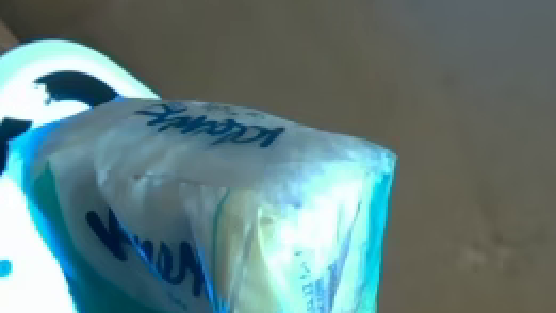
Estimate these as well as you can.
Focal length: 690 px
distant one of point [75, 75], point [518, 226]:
point [518, 226]
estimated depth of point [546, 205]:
237 millimeters
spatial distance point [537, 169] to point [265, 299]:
178 millimeters
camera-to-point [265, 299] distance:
77 millimeters
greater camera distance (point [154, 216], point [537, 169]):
point [537, 169]
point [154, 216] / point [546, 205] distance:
186 millimeters
